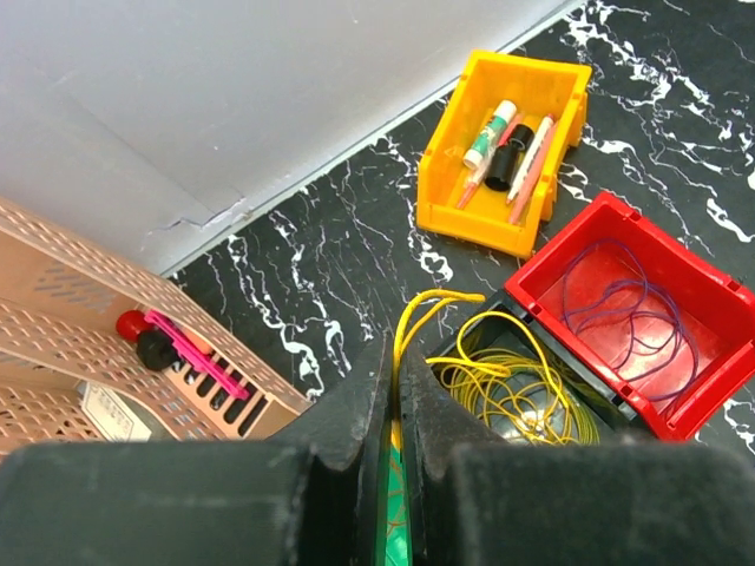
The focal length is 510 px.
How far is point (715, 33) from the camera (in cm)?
52.9
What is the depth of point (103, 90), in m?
0.440
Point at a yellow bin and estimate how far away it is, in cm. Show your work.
Pixel: (542, 85)
Edges: (473, 241), (527, 57)
Size in the image = sqrt((527 - 473)**2 + (241 - 57)**2) = 192 px
Physical size ~ 18.6 cm
Distance = focal length * physical size / size in the image = 510 * 18.6 / 192 = 49.4 cm
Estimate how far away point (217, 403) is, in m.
0.545
